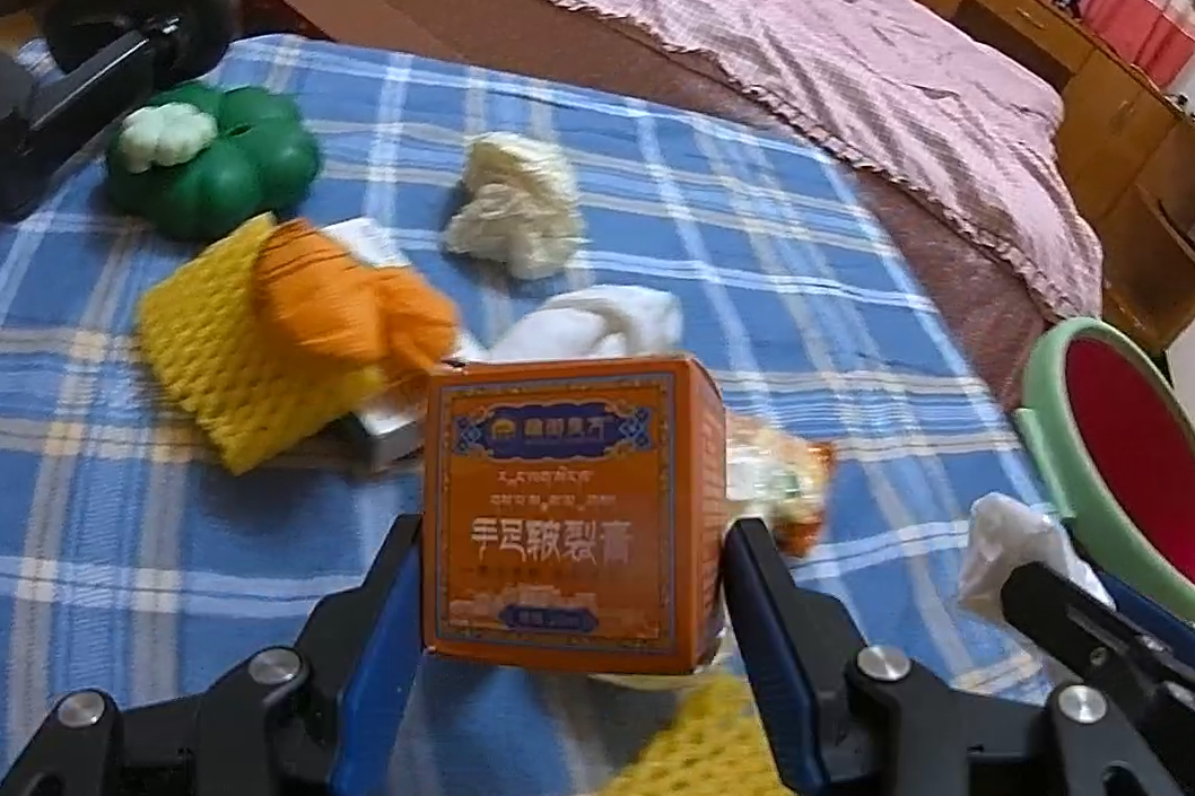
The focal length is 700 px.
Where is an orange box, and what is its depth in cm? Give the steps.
Pixel: (574, 507)
Opposite edges: (572, 669), (576, 361)
Size in the image = √((576 − 572)² + (669 − 361)²) = 308 px
Actual size ≈ 4.6 cm
Distance = focal length × actual size / size in the image = 700 × 4.6 / 308 = 10.5 cm
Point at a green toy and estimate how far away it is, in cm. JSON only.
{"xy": [198, 176], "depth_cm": 22.7}
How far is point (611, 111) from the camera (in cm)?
41.5
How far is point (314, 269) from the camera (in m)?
0.177
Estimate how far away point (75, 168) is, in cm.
24.0
